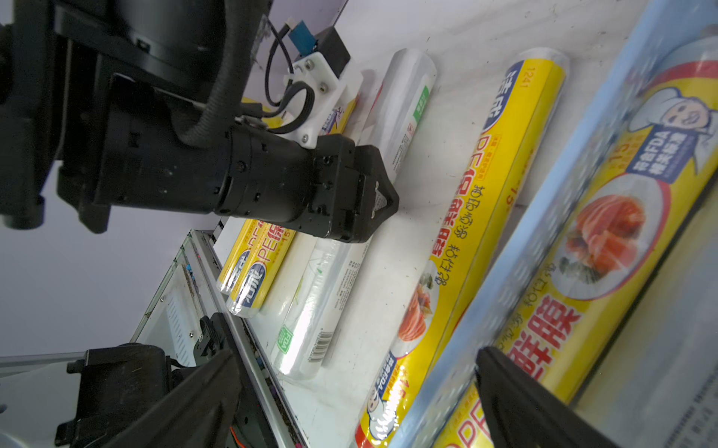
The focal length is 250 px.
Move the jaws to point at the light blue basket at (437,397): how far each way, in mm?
right 40 millimeters, down 39 millimeters
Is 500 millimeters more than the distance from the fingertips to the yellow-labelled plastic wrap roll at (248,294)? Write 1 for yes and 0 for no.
1
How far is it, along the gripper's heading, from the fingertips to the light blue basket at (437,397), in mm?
approximately 11 millimeters
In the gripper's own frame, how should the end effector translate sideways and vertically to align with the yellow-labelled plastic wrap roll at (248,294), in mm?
left 129 millimeters, down 121 millimeters
